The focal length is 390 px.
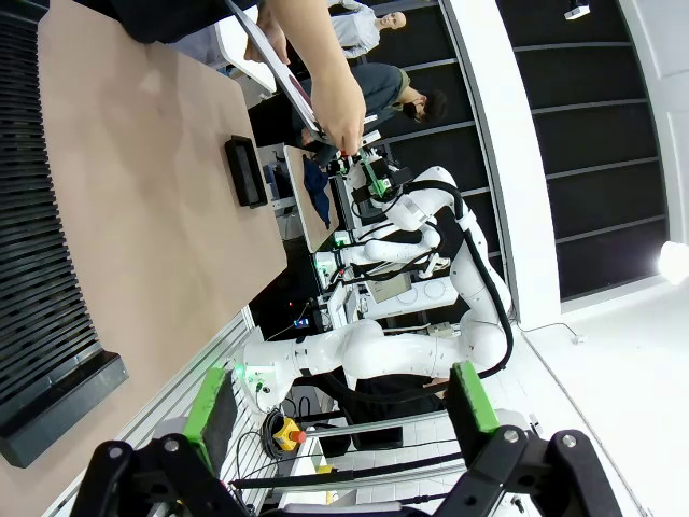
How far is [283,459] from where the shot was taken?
3.622 feet

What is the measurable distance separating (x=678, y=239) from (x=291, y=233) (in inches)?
212.18

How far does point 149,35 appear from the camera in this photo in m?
0.564

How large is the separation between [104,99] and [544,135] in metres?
4.921

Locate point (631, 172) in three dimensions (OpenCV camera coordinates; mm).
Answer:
(3922, -1248, 4209)

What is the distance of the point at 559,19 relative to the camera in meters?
3.775

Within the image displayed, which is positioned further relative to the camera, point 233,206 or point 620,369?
point 620,369

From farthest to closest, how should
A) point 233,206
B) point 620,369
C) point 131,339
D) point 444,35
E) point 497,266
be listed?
point 497,266, point 444,35, point 620,369, point 233,206, point 131,339

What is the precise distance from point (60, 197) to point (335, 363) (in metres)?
0.816

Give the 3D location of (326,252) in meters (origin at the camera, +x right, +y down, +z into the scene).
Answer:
(-0.101, -0.068, 2.253)

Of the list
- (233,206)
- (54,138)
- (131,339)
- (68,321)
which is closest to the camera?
(68,321)

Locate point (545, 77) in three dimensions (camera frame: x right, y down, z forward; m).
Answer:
(2.508, -2.335, 4.030)

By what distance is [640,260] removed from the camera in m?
4.504

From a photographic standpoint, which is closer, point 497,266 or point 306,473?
point 306,473

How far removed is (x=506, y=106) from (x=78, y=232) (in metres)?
4.689

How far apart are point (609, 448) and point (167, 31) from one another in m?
3.535

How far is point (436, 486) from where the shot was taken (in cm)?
262.2

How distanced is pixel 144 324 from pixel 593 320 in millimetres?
5179

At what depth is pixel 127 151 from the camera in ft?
1.697

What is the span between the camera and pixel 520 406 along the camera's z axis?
332.5cm

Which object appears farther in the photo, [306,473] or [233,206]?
[306,473]

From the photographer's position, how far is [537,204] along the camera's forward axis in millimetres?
4332

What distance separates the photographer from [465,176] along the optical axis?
181.86 inches
